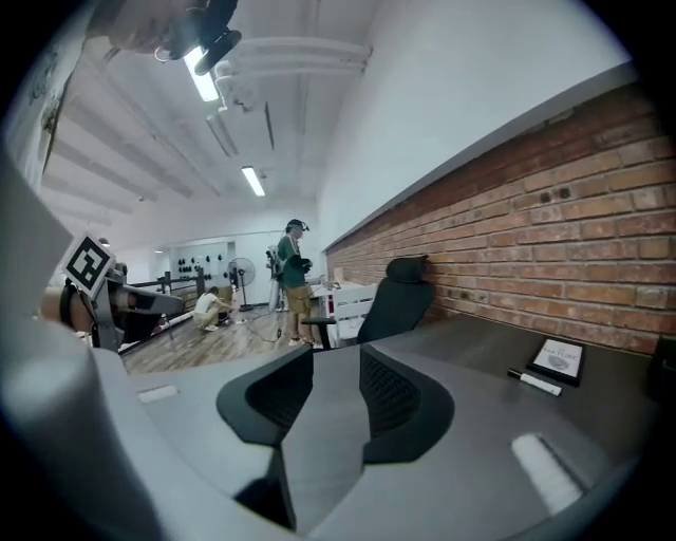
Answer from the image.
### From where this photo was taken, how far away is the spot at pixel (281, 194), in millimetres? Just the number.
4223

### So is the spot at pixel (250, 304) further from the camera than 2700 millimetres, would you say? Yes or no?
yes

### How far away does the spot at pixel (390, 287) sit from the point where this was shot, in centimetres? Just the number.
100.7

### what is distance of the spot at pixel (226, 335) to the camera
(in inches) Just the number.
90.2

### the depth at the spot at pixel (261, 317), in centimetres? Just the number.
327.1

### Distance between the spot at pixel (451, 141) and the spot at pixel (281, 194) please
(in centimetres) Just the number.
459.1

